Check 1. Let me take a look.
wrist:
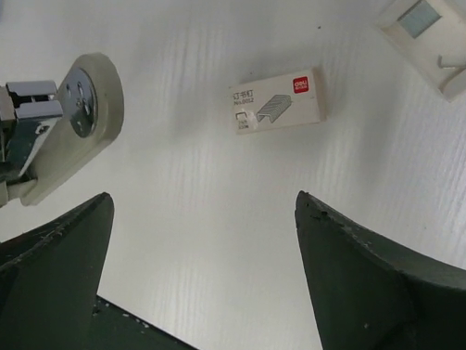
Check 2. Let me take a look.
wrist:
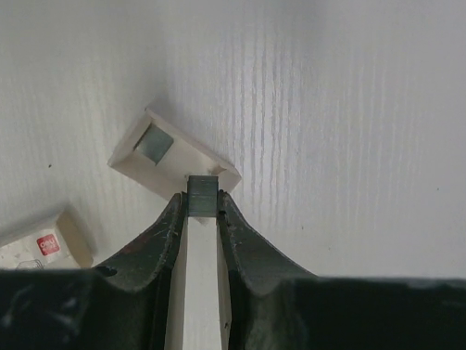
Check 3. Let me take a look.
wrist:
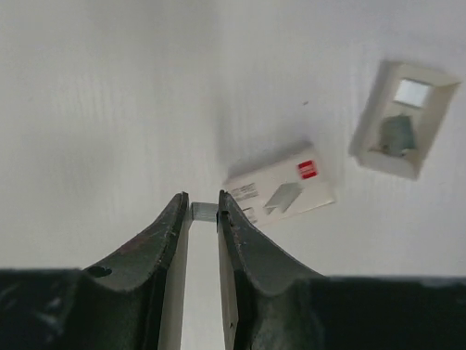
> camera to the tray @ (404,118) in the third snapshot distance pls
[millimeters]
187 millimeters
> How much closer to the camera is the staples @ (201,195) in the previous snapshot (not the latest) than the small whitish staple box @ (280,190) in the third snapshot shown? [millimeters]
47 millimeters
